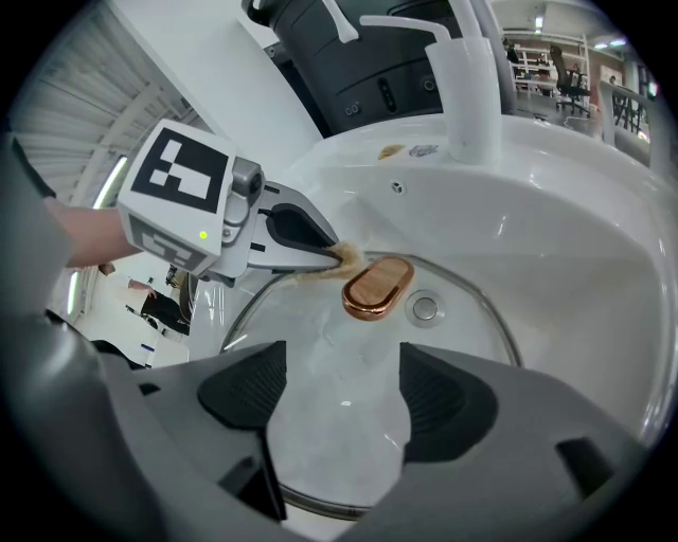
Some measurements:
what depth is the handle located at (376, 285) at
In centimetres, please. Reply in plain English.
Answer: Seen from the camera, the handle located at (376, 285) lies at a depth of 11.3 cm.
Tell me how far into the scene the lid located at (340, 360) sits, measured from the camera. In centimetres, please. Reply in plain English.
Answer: Seen from the camera, the lid located at (340, 360) lies at a depth of 22.5 cm.
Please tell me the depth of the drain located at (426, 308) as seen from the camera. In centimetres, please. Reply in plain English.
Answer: In camera coordinates, the drain located at (426, 308) has a depth of 22.7 cm.
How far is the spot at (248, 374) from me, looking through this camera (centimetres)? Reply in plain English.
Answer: From where the picture was taken, the spot at (248, 374) is about 5.7 cm away.
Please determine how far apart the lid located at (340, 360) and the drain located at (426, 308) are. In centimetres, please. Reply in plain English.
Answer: The Euclidean distance from the lid located at (340, 360) to the drain located at (426, 308) measures 15.5 cm.
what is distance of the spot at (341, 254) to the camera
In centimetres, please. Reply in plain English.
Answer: From where the picture was taken, the spot at (341, 254) is about 18.1 cm away.
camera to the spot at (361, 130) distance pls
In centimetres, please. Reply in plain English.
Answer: The spot at (361, 130) sits 27.5 cm from the camera.
